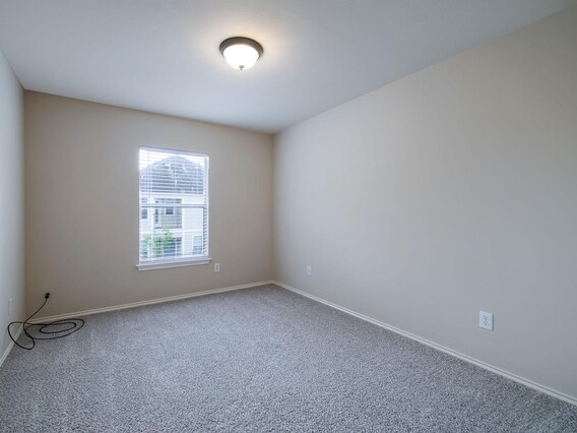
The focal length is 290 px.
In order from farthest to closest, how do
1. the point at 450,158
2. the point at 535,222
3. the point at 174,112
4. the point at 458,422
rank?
the point at 174,112
the point at 450,158
the point at 535,222
the point at 458,422

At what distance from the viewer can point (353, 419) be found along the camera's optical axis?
1670mm

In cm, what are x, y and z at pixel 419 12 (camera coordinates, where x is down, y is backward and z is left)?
(-130, -191, -83)

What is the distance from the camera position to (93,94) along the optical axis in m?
3.05

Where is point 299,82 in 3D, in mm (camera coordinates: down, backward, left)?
(-1306, -2889, -99)

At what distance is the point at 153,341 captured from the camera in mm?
2608

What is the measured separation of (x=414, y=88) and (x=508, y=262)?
1.65 meters

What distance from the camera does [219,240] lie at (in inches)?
167

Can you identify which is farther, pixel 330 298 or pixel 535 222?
pixel 330 298

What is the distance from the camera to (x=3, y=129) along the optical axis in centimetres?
227

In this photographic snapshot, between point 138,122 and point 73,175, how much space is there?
960 mm

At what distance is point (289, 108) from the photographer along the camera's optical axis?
11.7 ft

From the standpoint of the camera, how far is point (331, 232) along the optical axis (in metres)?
3.68

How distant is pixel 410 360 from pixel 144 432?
1915 millimetres

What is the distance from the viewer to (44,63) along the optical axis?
2.43 metres

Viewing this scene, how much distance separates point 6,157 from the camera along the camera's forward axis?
7.74 ft

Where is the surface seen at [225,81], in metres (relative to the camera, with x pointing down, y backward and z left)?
(-1.30, -2.83, 0.62)

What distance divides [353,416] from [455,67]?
2649 millimetres

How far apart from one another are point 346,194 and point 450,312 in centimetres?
157

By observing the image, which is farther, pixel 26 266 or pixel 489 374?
pixel 26 266

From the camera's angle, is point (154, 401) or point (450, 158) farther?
point (450, 158)

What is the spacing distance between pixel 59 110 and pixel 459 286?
4.27 meters

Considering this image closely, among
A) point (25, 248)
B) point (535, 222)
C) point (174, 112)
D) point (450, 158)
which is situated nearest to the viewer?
point (535, 222)
